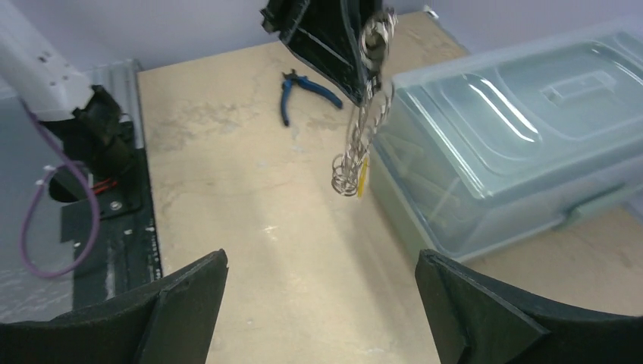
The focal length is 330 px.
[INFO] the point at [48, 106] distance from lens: 0.398 metres
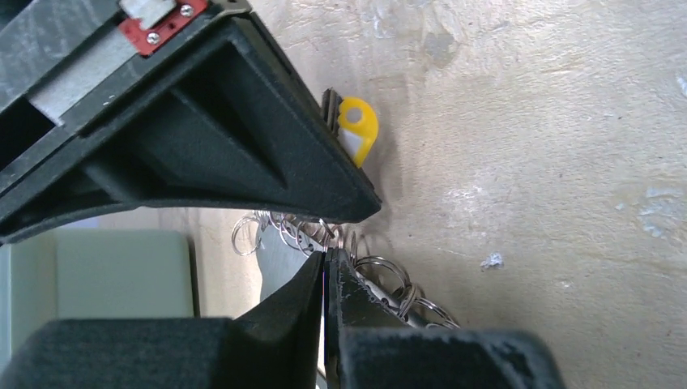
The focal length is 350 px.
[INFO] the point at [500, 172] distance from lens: 0.116 metres
